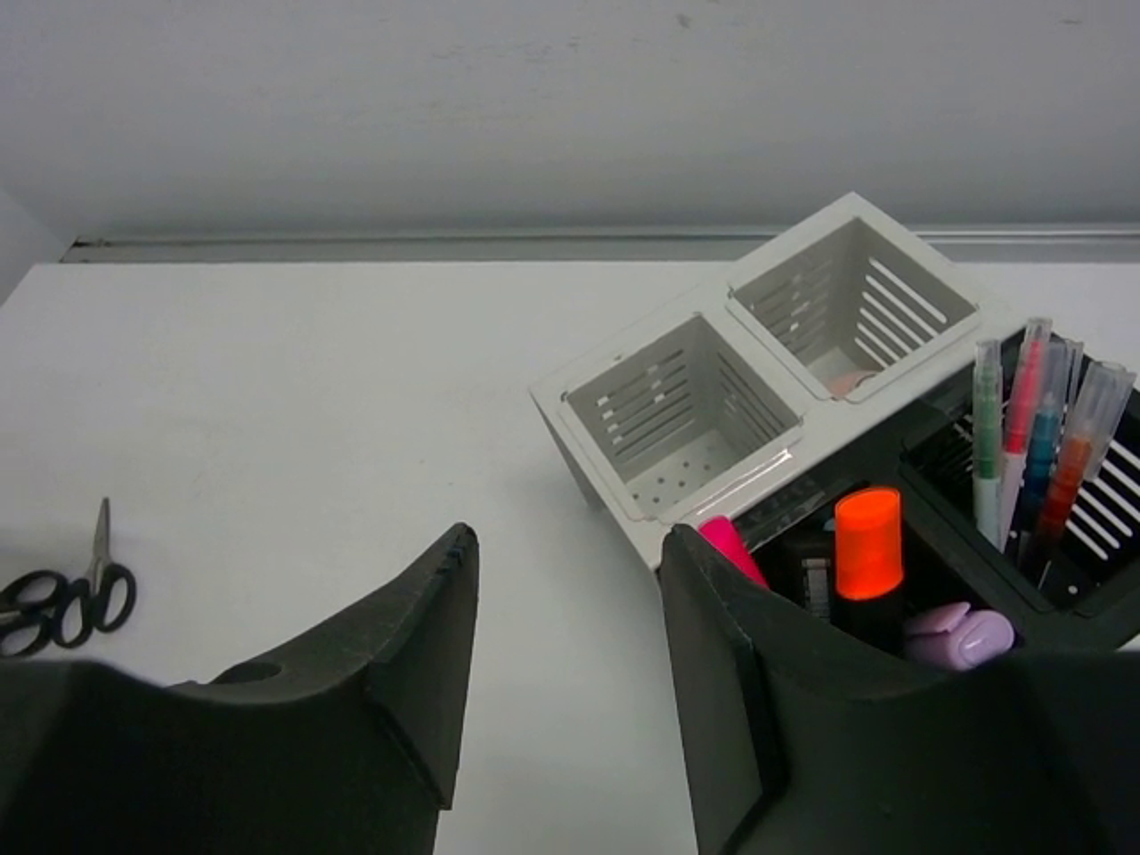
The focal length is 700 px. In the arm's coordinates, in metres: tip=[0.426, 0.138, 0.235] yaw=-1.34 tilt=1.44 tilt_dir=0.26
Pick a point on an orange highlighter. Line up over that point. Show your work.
Orange highlighter: at (868, 515)
Spot straight below the gripper: (691, 748)
Gap right in the image ≈ 0.078 m
Gap up in the image ≈ 0.041 m
Image right, in the arm's axes = (cos(yaw), sin(yaw)) = (cos(-1.34), sin(-1.34)) = (0.229, -0.973)
Image up, in the arm's axes = (-sin(yaw), cos(yaw)) = (0.973, 0.229)
Move = gap right × image right + gap up × image up = 0.078 × (0.229, -0.973) + 0.041 × (0.973, 0.229) = (0.058, -0.067) m
Goal = tip + move = (0.426, 0.138) + (0.058, -0.067) = (0.484, 0.071) m
Distance to move = √(0.058² + (-0.067)²) = 0.089 m
Lined up before the move (within 0.02 m)? 0.089 ≥ 0.02, so no
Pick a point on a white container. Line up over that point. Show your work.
White container: at (750, 378)
Spot straight below the gripper: (691, 748)
Gap right in the image ≈ 0.052 m
Gap up in the image ≈ 0.126 m
Image right, in the arm's axes = (cos(yaw), sin(yaw)) = (cos(-1.34), sin(-1.34)) = (0.229, -0.973)
Image up, in the arm's axes = (-sin(yaw), cos(yaw)) = (0.973, 0.229)
Move = gap right × image right + gap up × image up = 0.052 × (0.229, -0.973) + 0.126 × (0.973, 0.229) = (0.135, -0.022) m
Goal = tip + move = (0.426, 0.138) + (0.135, -0.022) = (0.561, 0.116) m
Distance to move = √(0.135² + (-0.022)²) = 0.137 m
Lined up before the move (within 0.02 m)? 0.137 ≥ 0.02, so no
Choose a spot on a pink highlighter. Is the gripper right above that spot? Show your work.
Pink highlighter: at (718, 524)
Spot straight below the gripper: (691, 748)
Gap right in the image ≈ 0.030 m
Gap up in the image ≈ 0.044 m
Image right, in the arm's axes = (cos(yaw), sin(yaw)) = (cos(-1.34), sin(-1.34)) = (0.229, -0.973)
Image up, in the arm's axes = (-sin(yaw), cos(yaw)) = (0.973, 0.229)
Move = gap right × image right + gap up × image up = 0.030 × (0.229, -0.973) + 0.044 × (0.973, 0.229) = (0.050, -0.019) m
Goal = tip + move = (0.426, 0.138) + (0.050, -0.019) = (0.476, 0.119) m
Distance to move = √(0.050² + (-0.019)²) = 0.053 m
Lined up (within 0.02 m)? 0.053 ≥ 0.02, so no
